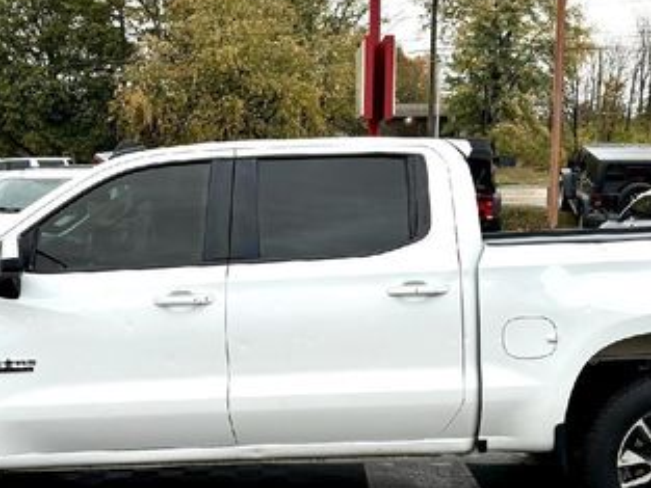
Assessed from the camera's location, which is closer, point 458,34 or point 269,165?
point 269,165

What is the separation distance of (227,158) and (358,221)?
2.17ft

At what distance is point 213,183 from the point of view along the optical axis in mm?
4749

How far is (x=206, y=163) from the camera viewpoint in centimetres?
479

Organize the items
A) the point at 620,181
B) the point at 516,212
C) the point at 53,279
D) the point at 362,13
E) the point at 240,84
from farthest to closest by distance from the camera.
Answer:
the point at 362,13 > the point at 240,84 > the point at 516,212 > the point at 620,181 > the point at 53,279

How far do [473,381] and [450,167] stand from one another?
0.99m

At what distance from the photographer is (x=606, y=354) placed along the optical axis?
470 cm

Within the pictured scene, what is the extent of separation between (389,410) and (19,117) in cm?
4770

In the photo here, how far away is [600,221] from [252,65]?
17317 mm

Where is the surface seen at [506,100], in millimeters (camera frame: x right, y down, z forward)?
(8830, -6992, 52164)

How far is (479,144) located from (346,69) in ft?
87.1

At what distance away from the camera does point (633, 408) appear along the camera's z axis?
4.61m

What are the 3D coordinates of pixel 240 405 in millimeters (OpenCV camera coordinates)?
(-370, 704, 4518)

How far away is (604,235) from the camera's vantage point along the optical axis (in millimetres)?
4743

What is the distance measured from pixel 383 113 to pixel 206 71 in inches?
941

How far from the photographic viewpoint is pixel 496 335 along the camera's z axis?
458 centimetres

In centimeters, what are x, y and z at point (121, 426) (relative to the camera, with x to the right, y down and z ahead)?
(-89, 80, 451)

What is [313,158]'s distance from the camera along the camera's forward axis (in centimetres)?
483

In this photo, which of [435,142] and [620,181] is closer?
[435,142]

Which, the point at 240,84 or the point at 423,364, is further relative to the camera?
the point at 240,84

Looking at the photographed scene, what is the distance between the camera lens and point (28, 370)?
177 inches

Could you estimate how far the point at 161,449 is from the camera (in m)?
4.58

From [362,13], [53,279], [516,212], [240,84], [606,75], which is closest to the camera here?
[53,279]
